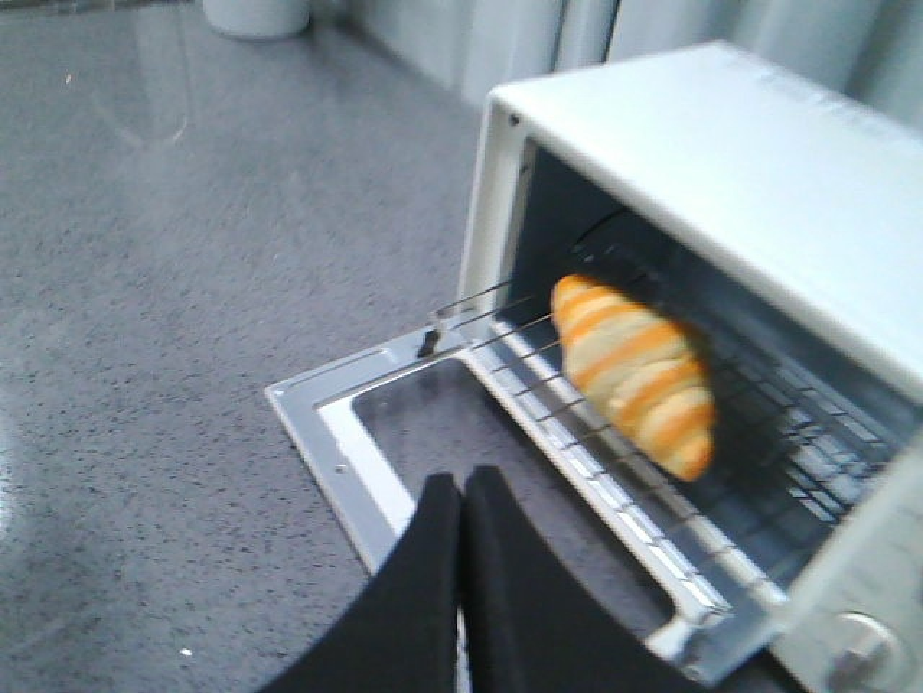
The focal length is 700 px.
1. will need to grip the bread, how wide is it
~0.063 meters.
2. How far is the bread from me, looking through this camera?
~0.380 meters.
